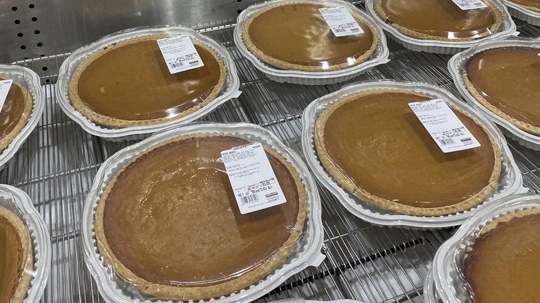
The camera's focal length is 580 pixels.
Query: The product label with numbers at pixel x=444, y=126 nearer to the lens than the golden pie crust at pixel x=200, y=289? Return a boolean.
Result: False
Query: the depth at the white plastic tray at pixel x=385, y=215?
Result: 83.5 centimeters.
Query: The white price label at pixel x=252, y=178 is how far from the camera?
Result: 84.5 centimeters.
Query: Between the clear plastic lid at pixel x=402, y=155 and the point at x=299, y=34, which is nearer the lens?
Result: The clear plastic lid at pixel x=402, y=155.
